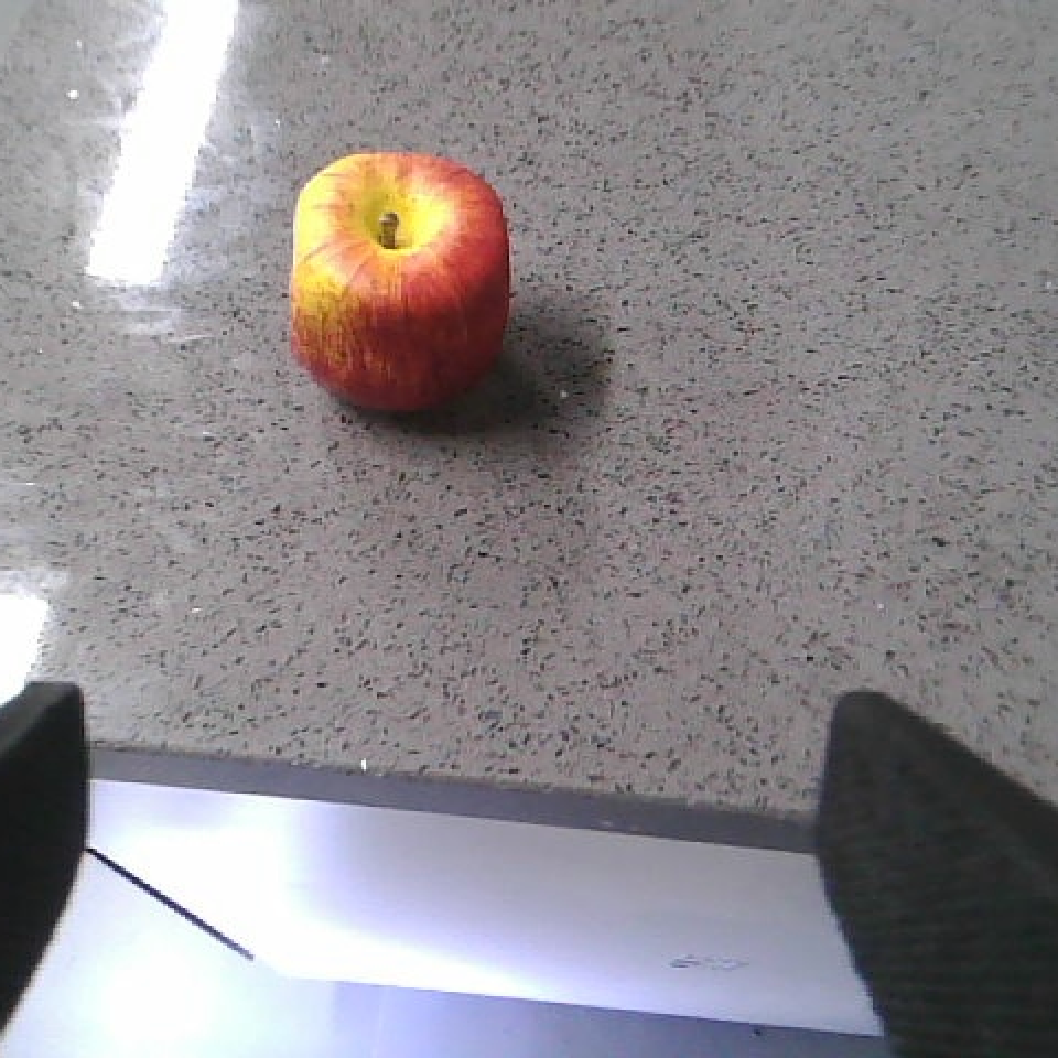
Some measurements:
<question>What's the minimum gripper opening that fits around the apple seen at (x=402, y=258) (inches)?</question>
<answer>2.3 in</answer>
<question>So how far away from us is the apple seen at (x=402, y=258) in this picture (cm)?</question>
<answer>29.3 cm, roughly.</answer>
